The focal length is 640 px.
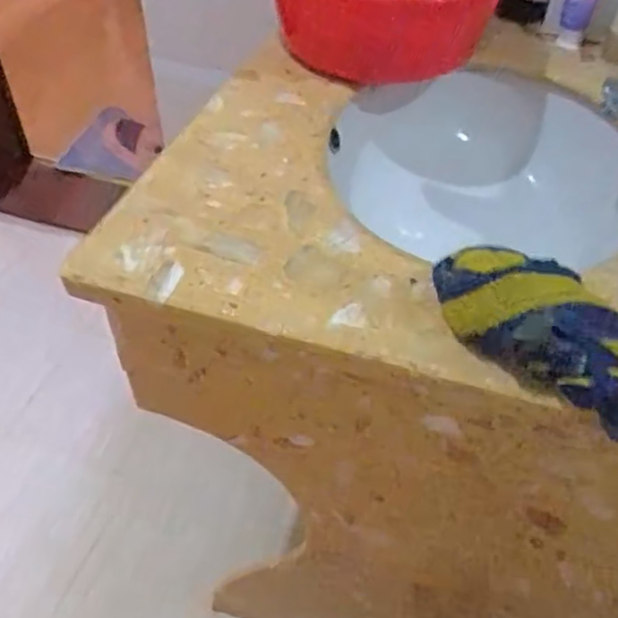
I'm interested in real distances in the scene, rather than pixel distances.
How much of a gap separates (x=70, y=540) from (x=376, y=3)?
1.109m

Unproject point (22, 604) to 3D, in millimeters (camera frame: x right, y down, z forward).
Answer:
(-520, 536, 1196)

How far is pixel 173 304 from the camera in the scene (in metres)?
0.486

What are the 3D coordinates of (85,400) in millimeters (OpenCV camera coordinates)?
(-493, 201, 1427)

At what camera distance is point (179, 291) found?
1.610 ft

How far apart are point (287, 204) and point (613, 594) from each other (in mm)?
504

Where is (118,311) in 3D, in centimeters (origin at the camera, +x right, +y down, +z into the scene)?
(-15.4, 0.1, 51.8)

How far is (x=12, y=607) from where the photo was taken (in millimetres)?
1190

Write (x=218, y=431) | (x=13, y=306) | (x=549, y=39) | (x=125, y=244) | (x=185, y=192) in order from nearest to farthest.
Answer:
(x=125, y=244), (x=185, y=192), (x=218, y=431), (x=549, y=39), (x=13, y=306)

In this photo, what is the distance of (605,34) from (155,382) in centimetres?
72.7

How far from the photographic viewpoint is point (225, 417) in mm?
626

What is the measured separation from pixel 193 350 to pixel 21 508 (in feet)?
3.173

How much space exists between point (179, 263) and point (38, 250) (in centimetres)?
135.3

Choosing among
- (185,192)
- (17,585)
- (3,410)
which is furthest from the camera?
(3,410)

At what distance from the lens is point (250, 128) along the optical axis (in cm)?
65.0

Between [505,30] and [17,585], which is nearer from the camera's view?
[505,30]

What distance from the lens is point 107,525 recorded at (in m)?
1.246

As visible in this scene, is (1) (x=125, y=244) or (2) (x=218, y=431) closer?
(1) (x=125, y=244)

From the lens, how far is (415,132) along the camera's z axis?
2.651ft

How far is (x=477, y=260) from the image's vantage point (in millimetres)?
441

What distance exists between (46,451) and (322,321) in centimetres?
109.3

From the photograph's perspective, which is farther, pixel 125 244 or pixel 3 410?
pixel 3 410

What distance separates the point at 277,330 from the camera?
47.2 centimetres
